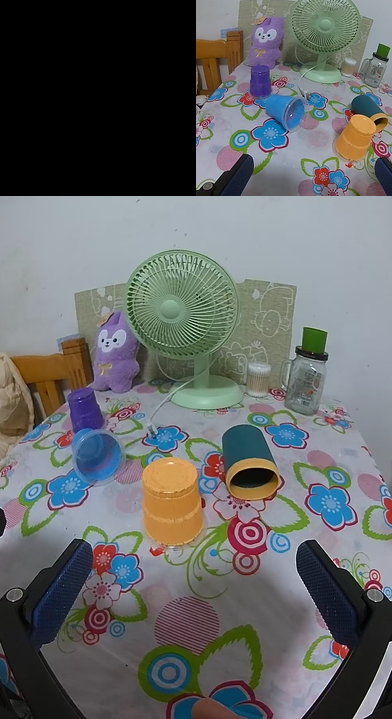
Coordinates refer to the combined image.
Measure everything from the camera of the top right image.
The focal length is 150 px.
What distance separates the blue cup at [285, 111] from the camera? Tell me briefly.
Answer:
Looks like 28.6 centimeters.
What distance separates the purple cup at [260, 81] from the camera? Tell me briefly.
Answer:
Looks like 36.6 centimeters.
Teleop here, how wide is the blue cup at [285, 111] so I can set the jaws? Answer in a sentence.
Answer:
It measures about 6.3 centimeters.
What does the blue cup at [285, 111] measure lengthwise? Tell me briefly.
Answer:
close to 9.2 centimeters
